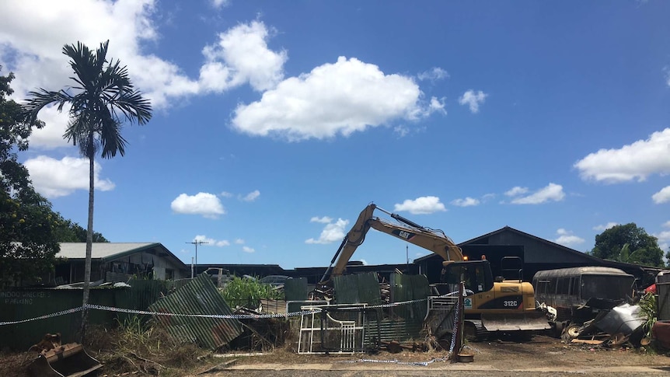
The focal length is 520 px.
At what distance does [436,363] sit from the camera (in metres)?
12.9

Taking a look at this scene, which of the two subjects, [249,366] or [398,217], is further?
[398,217]

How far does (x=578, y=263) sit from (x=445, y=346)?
2114 centimetres

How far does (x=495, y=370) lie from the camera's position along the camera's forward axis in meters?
11.8

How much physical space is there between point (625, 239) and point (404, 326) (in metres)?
58.3

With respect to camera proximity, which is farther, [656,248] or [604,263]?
[656,248]

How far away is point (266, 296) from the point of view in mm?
19141

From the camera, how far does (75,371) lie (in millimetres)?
11359

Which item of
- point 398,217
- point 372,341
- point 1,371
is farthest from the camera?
point 398,217

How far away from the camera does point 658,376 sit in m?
11.1

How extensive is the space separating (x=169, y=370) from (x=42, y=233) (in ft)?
25.9

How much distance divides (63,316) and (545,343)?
15.1m

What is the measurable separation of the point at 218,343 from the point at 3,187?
30.2 feet

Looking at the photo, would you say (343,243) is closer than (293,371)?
No

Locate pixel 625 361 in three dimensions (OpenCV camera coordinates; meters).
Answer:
(7.58, 4.50, 13.45)

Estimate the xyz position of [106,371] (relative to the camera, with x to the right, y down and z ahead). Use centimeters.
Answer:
(-526, 422, 1190)

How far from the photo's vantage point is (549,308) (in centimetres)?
2106

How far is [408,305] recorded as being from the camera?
16.2 metres

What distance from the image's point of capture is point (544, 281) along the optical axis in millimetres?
24438

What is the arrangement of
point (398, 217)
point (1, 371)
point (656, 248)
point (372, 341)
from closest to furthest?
point (1, 371), point (372, 341), point (398, 217), point (656, 248)

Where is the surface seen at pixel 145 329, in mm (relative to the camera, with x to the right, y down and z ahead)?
(-5429, 4036, 14789)

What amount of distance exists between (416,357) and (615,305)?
32.1ft

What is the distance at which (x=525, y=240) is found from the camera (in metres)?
32.1
